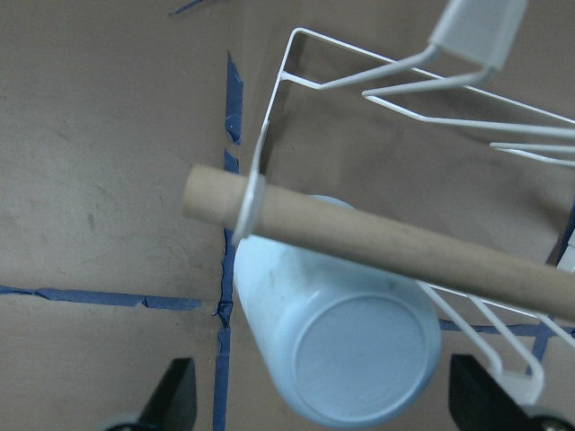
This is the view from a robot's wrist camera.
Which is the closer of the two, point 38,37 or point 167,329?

point 38,37

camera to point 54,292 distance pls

297 millimeters

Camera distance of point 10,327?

305 millimeters

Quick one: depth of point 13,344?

309 millimeters

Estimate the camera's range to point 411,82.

257 millimeters

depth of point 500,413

111 millimeters

